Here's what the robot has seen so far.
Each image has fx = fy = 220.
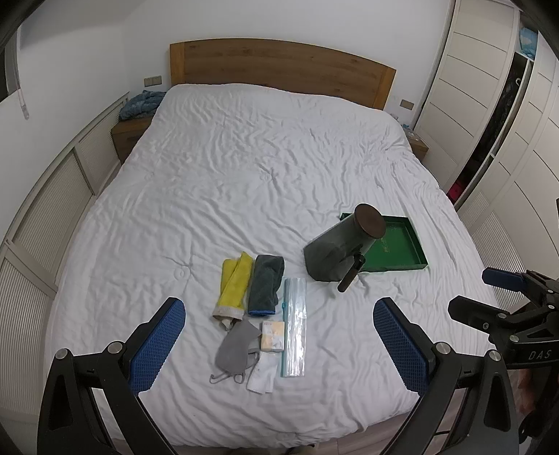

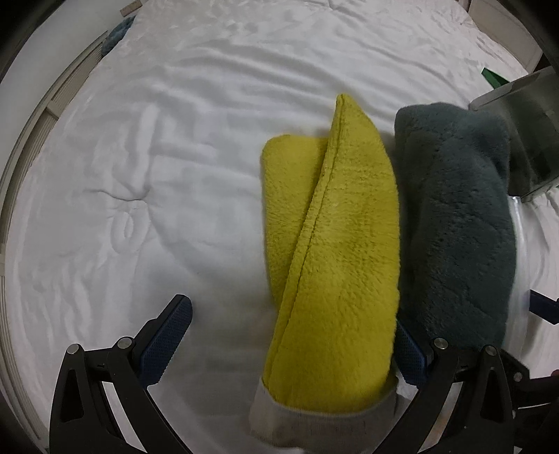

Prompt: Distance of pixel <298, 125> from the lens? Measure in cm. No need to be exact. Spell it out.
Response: fifteen centimetres

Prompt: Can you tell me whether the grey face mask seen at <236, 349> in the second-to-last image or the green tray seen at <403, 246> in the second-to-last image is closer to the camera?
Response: the grey face mask

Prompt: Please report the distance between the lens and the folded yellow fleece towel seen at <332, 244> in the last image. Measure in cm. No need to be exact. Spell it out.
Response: nine centimetres

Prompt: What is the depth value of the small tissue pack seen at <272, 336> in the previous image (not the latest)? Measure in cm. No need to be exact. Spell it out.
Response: forty-eight centimetres

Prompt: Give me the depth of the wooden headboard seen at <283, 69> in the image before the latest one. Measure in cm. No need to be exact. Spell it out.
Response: one hundred thirty-eight centimetres

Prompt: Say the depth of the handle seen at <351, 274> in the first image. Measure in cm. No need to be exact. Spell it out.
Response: fifty centimetres

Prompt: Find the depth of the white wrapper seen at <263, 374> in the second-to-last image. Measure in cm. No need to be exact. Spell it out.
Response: forty-two centimetres

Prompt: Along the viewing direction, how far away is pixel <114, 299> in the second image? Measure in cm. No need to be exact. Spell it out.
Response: thirteen centimetres

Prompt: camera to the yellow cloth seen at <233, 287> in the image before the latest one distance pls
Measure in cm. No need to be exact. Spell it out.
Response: fifty-one centimetres

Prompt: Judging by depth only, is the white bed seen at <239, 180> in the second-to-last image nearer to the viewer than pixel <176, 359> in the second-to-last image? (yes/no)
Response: no

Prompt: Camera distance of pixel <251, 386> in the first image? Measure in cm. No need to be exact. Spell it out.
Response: forty centimetres

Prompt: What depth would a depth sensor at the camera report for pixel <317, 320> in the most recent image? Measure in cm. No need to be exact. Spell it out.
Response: eight centimetres

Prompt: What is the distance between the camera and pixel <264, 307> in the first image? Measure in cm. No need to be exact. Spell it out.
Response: forty-eight centimetres

